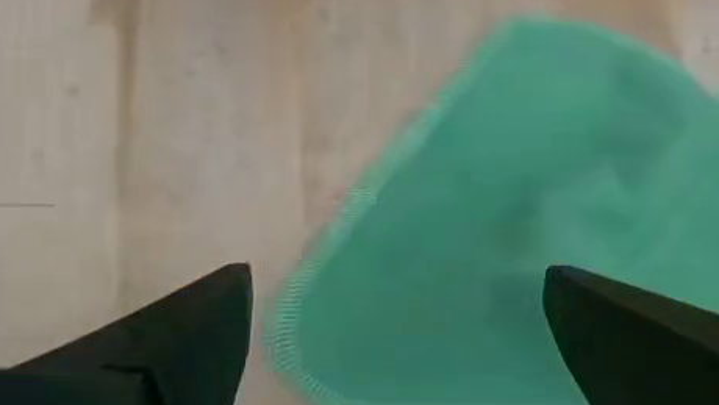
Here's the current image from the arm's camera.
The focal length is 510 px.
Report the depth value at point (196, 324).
76 millimeters
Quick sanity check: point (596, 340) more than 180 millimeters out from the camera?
nope
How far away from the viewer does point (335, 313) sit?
152 millimeters
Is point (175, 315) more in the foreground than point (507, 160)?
yep
